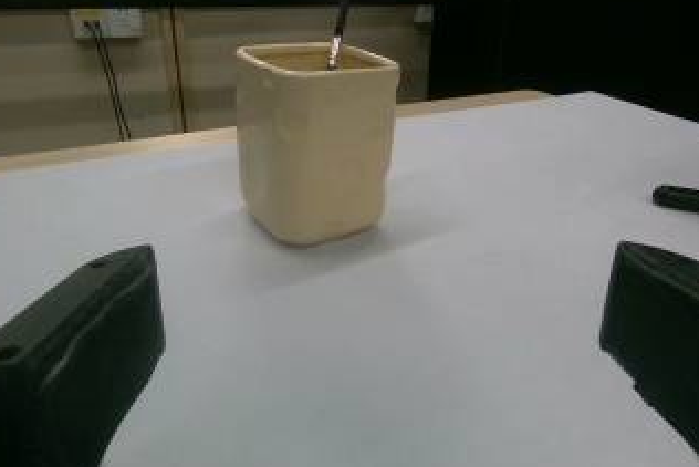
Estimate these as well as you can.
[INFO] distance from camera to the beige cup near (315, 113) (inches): 10.0
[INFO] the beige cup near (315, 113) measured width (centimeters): 9.3
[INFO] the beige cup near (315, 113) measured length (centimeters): 13.5
